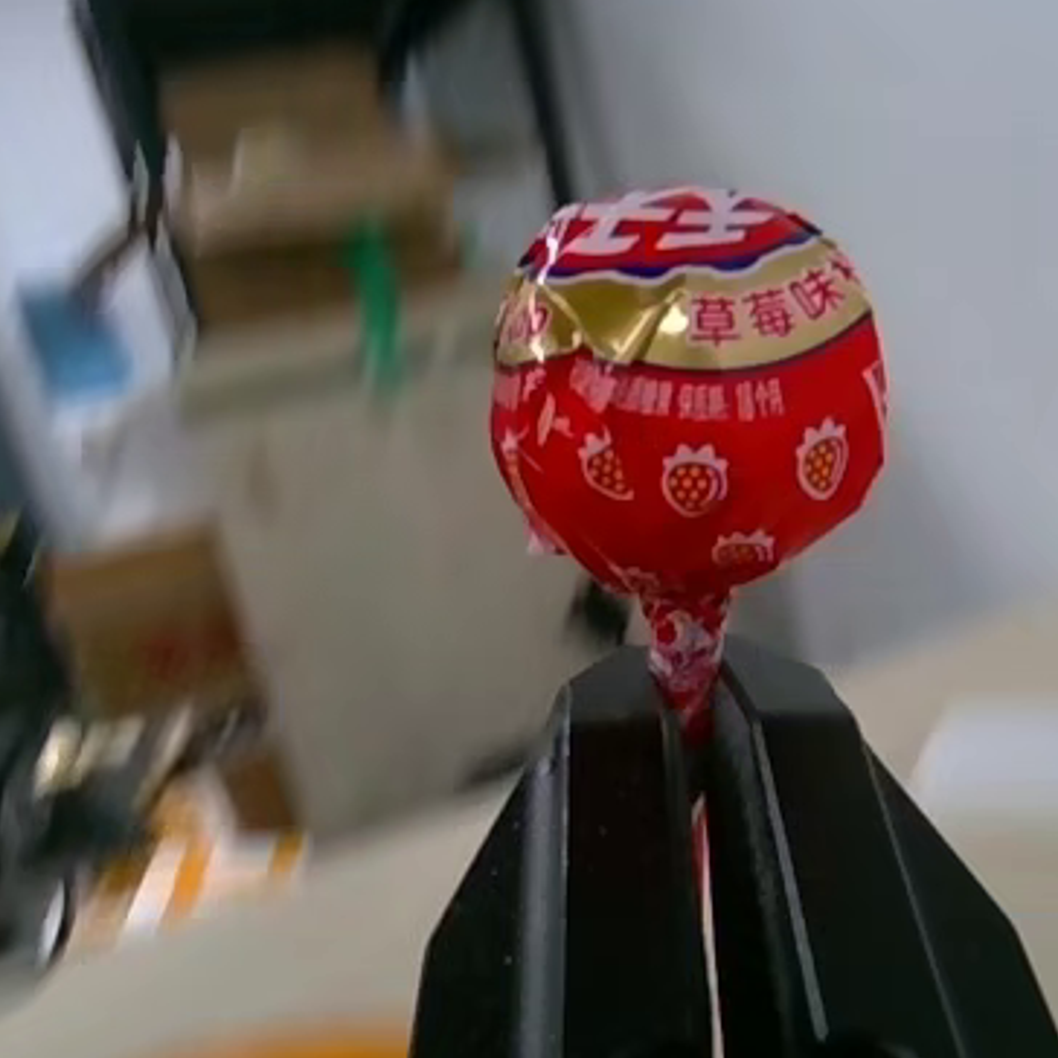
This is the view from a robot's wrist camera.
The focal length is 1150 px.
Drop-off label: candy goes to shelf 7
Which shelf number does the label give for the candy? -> Shelf 7
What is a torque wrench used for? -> It tightens a nut or bolt to a set amount of turning force.
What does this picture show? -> A black gripper holds a wrapped lollipop upright by its stick, with a blurry, cluttered room behind it.
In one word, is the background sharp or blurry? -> Blurry
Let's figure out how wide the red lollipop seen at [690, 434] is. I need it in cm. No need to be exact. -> 3 cm
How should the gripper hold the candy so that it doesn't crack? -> Gently, by the stick
